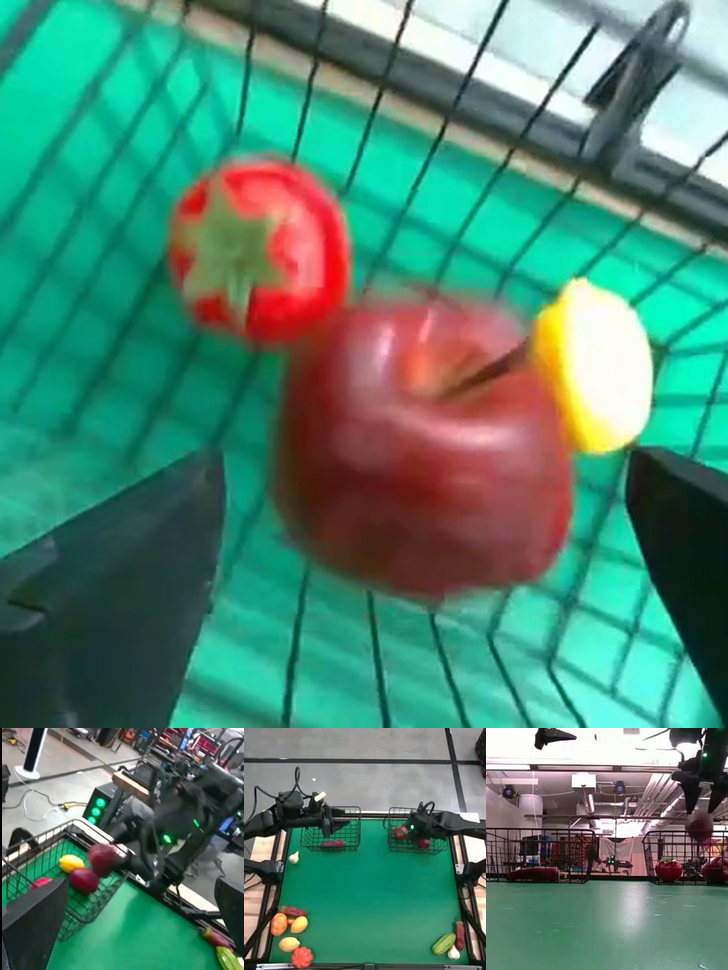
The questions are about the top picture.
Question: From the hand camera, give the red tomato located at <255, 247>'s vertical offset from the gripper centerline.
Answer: Up 1.0 cm.

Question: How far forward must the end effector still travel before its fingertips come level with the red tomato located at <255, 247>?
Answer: 14.4 cm.

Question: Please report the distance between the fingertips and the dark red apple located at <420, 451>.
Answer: 7.6 cm.

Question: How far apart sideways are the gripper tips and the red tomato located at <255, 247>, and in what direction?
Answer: Left 5.4 cm.

